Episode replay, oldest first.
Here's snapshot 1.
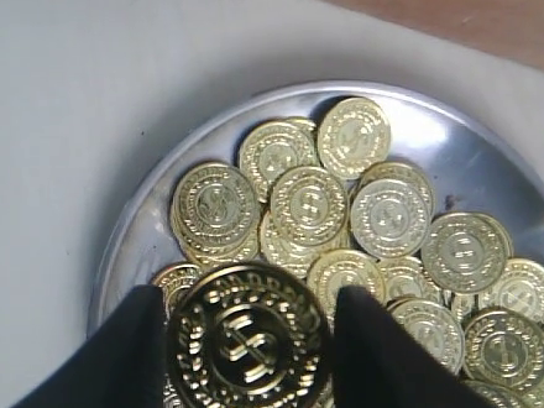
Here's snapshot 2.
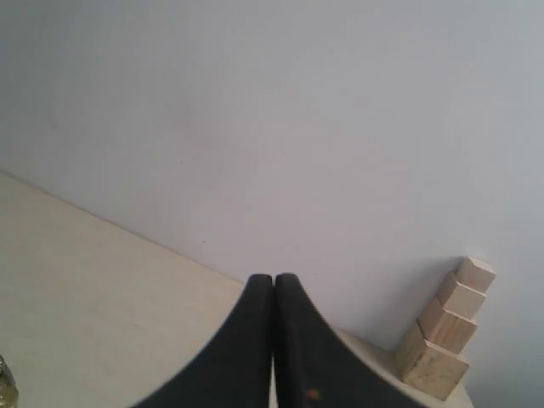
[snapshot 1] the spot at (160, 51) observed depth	25.5 centimetres
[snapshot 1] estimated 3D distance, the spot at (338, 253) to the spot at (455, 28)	10.8 centimetres
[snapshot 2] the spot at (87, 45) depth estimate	68.1 centimetres
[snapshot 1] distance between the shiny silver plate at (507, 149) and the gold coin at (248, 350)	18.5 centimetres
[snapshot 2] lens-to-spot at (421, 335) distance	68.3 centimetres
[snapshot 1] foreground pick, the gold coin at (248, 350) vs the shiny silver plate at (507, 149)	the gold coin
